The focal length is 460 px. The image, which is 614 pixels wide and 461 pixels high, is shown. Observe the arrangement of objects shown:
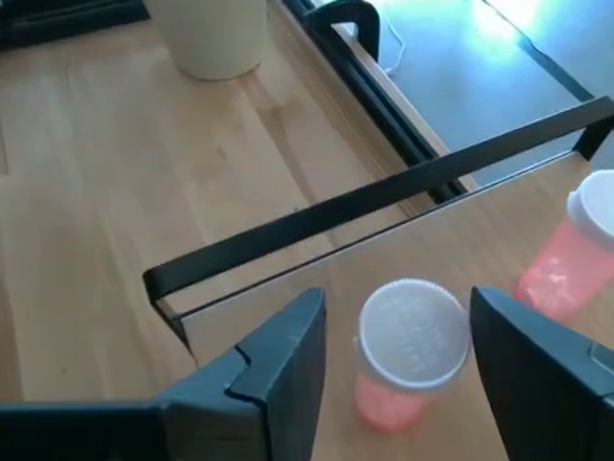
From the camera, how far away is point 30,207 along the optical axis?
1.301 ft

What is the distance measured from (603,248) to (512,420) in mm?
69

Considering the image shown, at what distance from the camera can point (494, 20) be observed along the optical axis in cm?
203.2

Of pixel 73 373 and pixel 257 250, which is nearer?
pixel 257 250

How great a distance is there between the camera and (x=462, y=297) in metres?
0.178

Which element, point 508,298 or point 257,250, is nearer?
point 508,298

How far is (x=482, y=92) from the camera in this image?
175.0 cm

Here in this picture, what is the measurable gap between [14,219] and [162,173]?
116mm

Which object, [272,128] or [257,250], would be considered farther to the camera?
[272,128]

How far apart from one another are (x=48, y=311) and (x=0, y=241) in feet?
0.261

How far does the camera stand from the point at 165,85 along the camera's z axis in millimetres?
478

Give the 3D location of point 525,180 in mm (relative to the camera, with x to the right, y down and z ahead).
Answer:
(107, -24, 213)

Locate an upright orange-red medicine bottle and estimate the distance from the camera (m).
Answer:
(407, 351), 0.101 m

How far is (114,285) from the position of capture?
0.354 metres

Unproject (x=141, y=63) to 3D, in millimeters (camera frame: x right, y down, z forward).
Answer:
(-171, -175, 499)

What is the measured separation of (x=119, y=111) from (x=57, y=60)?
0.110m

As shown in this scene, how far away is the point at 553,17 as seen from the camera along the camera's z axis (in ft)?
6.673

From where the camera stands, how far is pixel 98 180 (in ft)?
1.348
